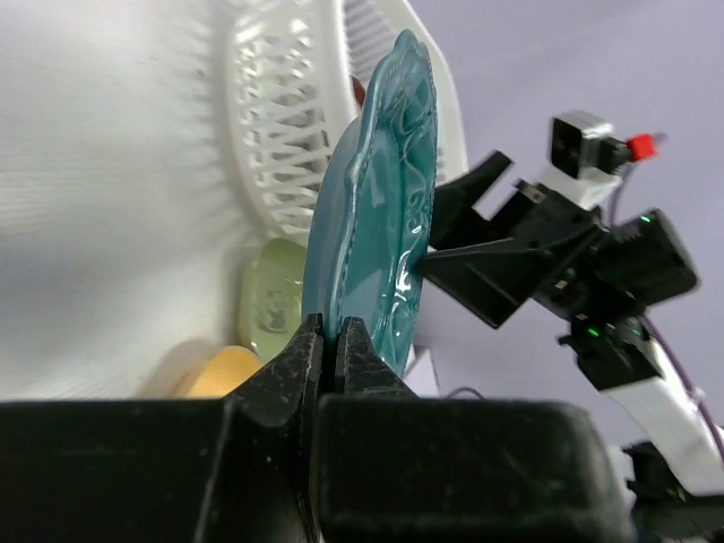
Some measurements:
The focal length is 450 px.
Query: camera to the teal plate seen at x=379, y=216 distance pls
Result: 0.200 m
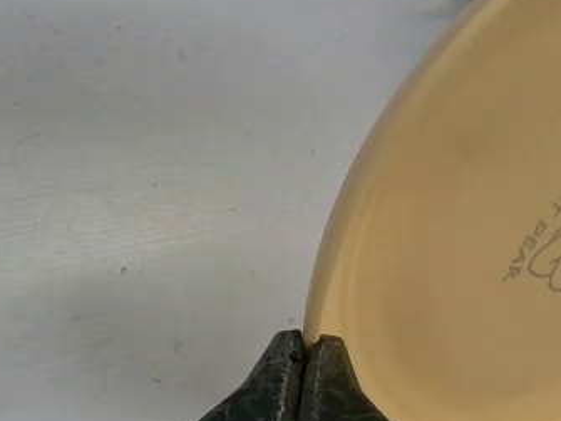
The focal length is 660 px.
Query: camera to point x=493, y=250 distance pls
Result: 0.171 m
